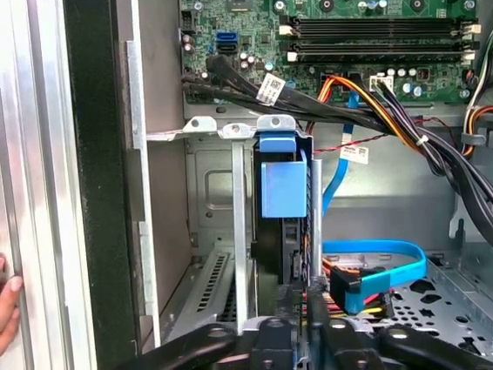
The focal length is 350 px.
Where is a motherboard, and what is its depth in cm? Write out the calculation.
Position in the image: (388, 17)
Endpoints: (181, 27), (479, 27)
Apparent size = 479 - 181 = 298 px
Real size ≈ 23.6 cm
Distance = focal length * real size / apparent size = 350 * 23.6 / 298 = 27.7 cm
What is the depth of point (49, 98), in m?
0.309
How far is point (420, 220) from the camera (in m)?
0.326
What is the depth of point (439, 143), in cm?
24.2
